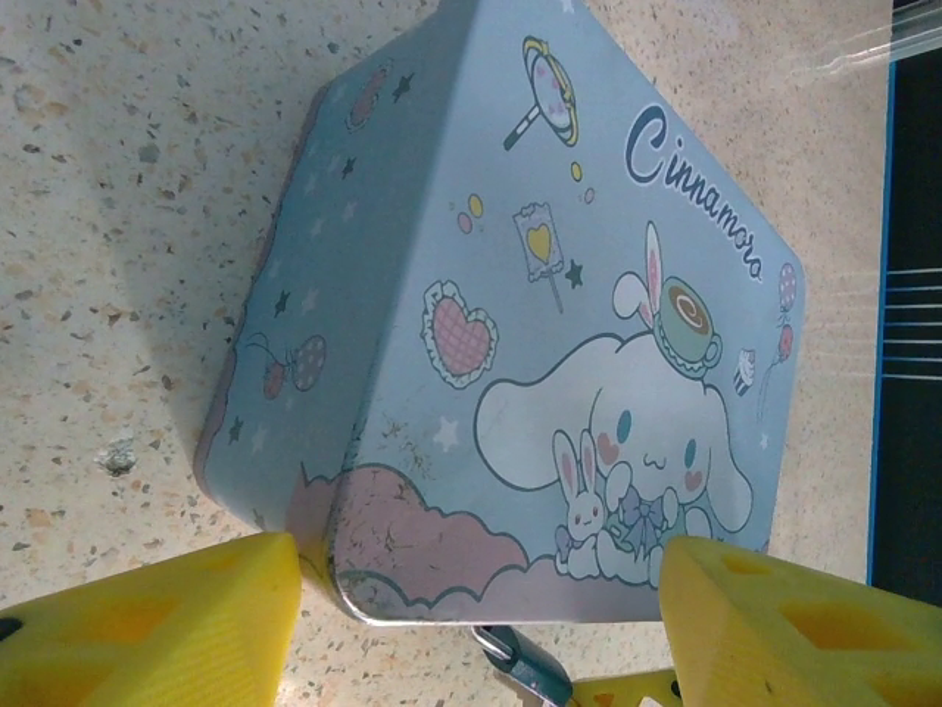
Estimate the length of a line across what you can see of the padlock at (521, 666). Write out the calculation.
Actual size ≈ 1.2 cm
Edge pixels: (511, 680), (537, 646)
Size in pixels = √((537 - 511)² + (680 - 646)²) = 43 px
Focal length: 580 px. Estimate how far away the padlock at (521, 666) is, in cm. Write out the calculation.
Depth = focal length × actual size / size in pixels = 580 × 1.2 / 43 = 16.2 cm
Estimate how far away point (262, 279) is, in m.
0.144
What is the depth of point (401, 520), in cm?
9.2
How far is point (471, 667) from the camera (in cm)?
20.8
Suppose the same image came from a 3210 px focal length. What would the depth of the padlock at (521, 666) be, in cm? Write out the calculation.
Depth = focal length × actual size / size in pixels = 3210 × 1.2 / 43 = 89.6 cm
